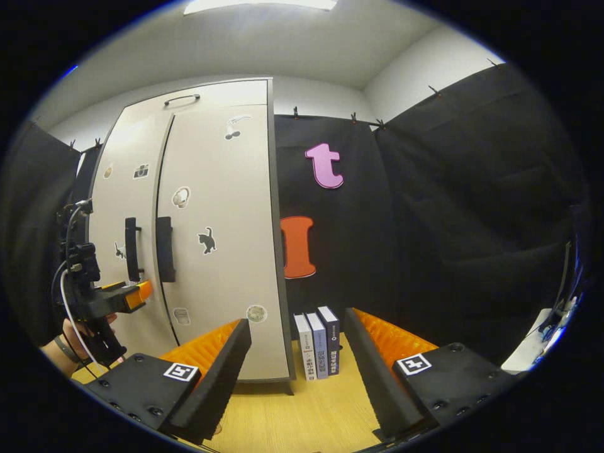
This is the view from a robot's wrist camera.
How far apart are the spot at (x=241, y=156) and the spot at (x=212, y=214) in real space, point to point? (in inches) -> 6.4 inches.
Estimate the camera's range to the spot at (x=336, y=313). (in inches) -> 33.9 inches.
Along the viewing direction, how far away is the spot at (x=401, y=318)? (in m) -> 0.865 metres.
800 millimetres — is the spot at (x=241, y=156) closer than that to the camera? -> Yes.
